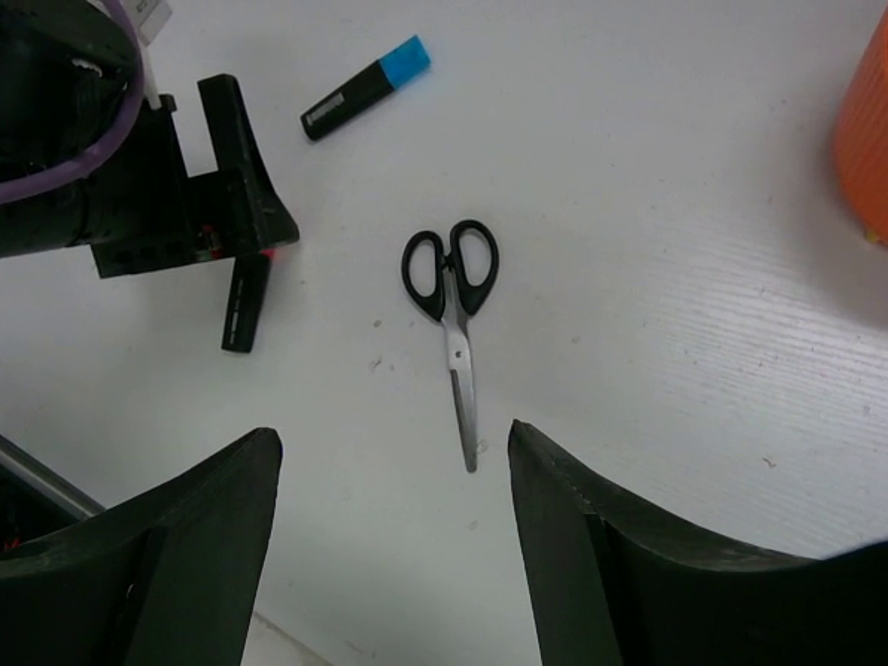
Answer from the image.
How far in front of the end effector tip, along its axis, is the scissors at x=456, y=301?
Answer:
around 18.8 centimetres
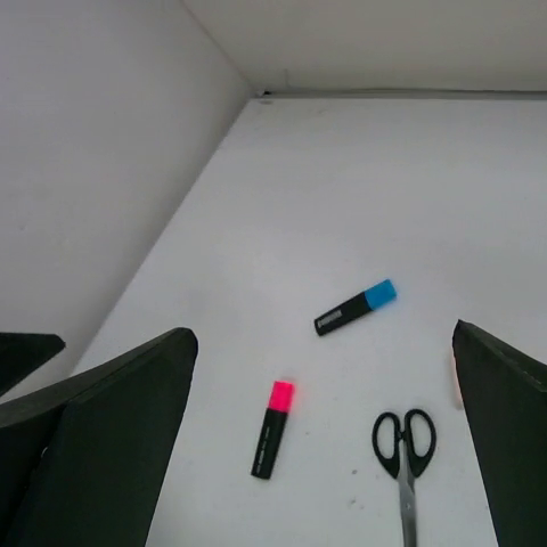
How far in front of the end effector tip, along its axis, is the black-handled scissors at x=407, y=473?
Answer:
around 4.7 centimetres
